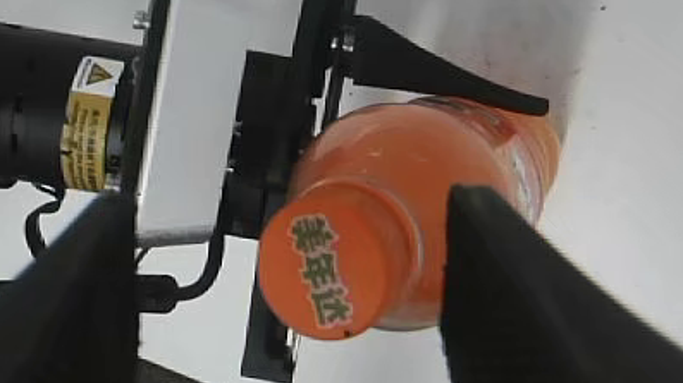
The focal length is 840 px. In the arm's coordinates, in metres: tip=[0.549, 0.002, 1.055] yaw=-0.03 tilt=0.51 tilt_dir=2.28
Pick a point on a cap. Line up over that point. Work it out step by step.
Cap: at (324, 270)
Going straight down, the gripper lands at: (378, 188)
Gap right in the image: about -0.009 m
Gap up in the image: about -0.015 m
Image right, in the arm's axes = (cos(yaw), sin(yaw)) = (cos(-0.03), sin(-0.03)) = (1.000, -0.030)
Image up, in the arm's axes = (-sin(yaw), cos(yaw)) = (0.030, 1.000)
Move = gap right * image right + gap up * image up = -0.009 * (1.000, -0.030) + (-0.015) * (0.030, 1.000) = (-0.009, -0.015) m
Target = tip + move = (0.549, 0.002) + (-0.009, -0.015) = (0.540, -0.013) m
Length of the move = sqrt((-0.009)^2 + (-0.015)^2) = 0.017 m
Already lined up (within 0.02 m)? 0.017 < 0.02, so yes
